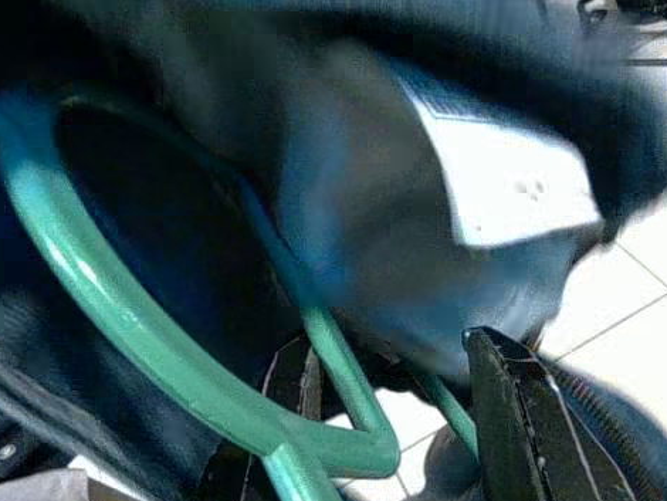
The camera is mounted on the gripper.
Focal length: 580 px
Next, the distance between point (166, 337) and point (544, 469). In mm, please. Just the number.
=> 49
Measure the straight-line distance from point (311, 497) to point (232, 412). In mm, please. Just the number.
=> 14
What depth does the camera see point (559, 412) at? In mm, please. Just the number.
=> 78
